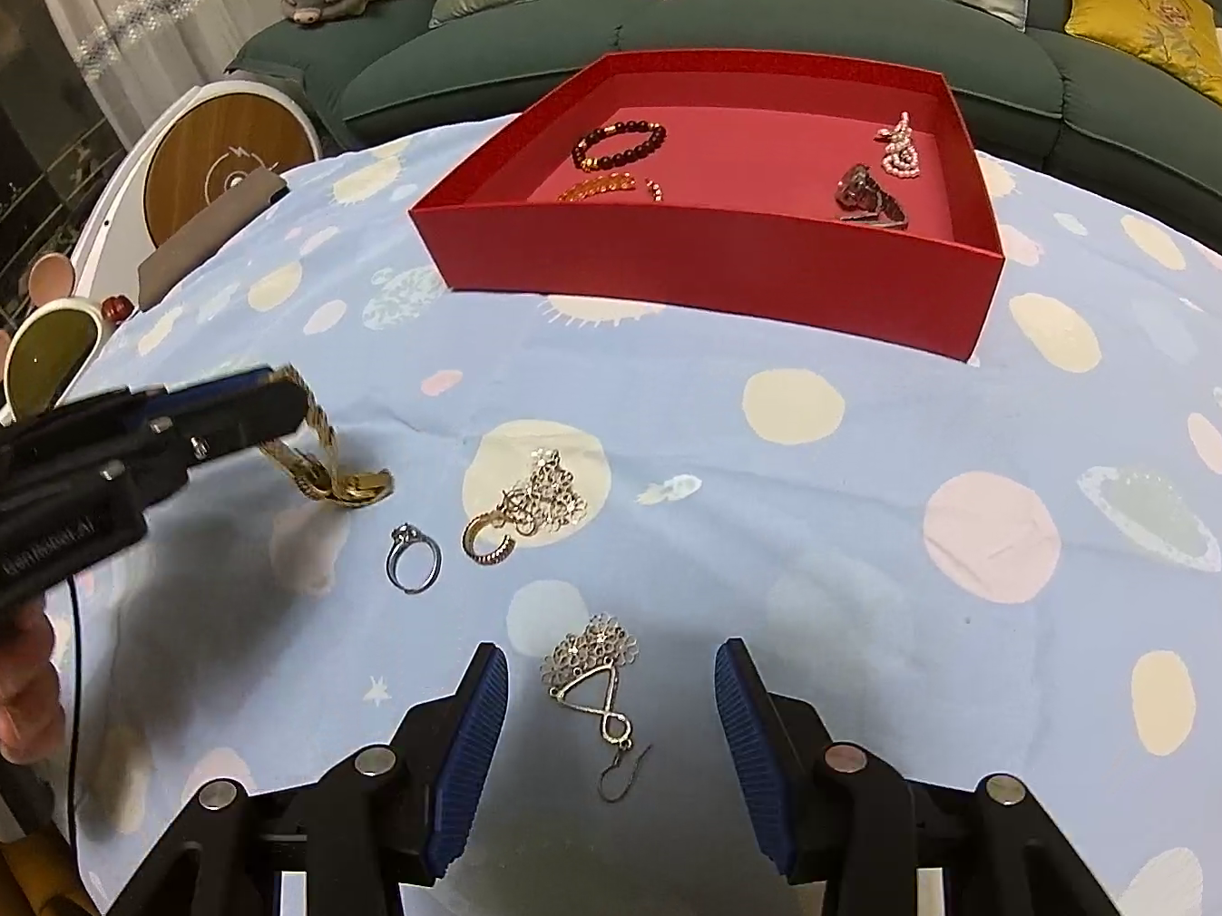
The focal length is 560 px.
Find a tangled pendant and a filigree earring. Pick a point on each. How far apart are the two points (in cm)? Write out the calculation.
Tangled pendant: pixel (532, 503), depth ≈ 18.2 cm
Filigree earring: pixel (595, 676), depth ≈ 14.8 cm
Offset across the image ≈ 5.2 cm
Depth offset = 18.2 - 14.8 = 3.4 cm
Distance = sqrt(offset across the image^2 + depth offset^2) = sqrt(5.2^2 + 3.4^2) = 6.2 cm
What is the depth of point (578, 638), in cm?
15.5
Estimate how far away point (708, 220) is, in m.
0.172
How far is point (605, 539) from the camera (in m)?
0.169
